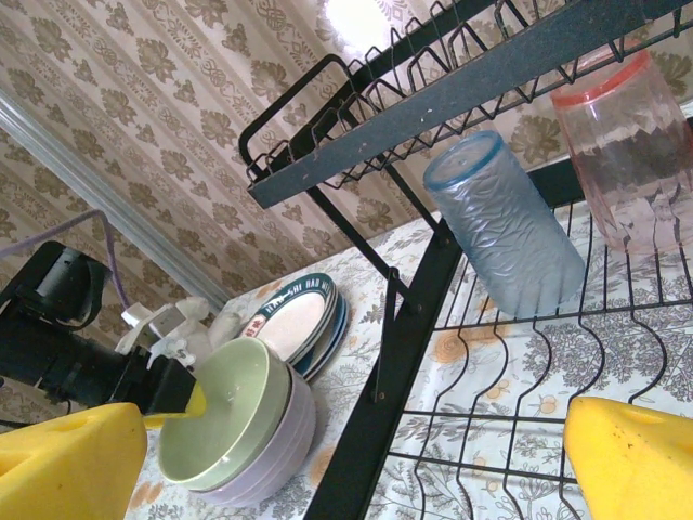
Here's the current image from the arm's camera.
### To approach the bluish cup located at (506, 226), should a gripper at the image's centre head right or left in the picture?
Right.

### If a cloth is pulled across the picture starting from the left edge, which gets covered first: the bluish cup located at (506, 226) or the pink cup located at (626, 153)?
The bluish cup.

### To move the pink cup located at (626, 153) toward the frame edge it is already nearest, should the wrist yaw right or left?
Left.

